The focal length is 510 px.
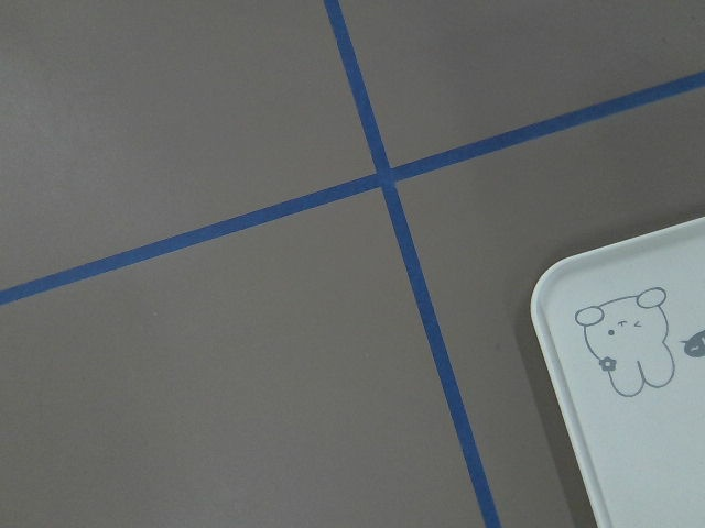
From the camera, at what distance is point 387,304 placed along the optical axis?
0.345 metres

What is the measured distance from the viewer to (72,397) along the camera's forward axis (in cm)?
35.9

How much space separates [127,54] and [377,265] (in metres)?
0.235

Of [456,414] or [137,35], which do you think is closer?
[456,414]

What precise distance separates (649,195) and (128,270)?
1.169ft

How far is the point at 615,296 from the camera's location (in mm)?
332

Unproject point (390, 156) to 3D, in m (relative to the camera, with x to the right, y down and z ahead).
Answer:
(0.026, -0.075, 0.349)

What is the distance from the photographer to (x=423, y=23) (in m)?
0.351

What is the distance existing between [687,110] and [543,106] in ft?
0.306

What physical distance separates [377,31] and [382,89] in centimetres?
4.1

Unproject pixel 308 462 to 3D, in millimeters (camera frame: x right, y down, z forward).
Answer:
(-30, 132, 345)

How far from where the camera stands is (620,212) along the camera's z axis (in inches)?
13.22

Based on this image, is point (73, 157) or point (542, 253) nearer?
point (542, 253)

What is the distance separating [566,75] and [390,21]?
12.5cm

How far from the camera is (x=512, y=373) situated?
1.106ft

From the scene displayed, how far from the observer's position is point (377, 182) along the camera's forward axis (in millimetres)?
349

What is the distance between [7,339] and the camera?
1.195 ft

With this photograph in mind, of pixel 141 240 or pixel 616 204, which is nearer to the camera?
pixel 616 204

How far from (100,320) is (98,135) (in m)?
0.132

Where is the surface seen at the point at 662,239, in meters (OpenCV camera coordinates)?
(0.198, -0.018, 0.327)

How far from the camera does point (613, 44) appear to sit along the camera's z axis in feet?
1.119
